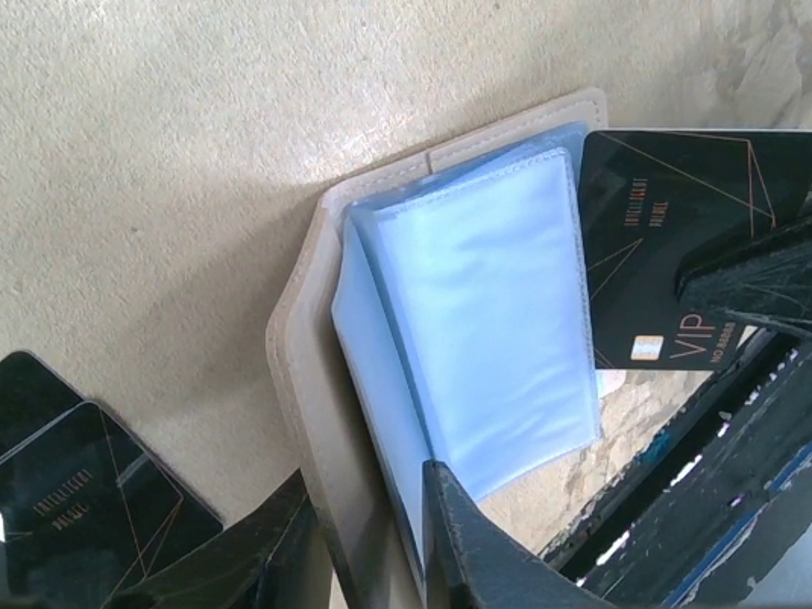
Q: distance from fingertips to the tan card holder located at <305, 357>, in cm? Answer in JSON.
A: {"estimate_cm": 3.9}
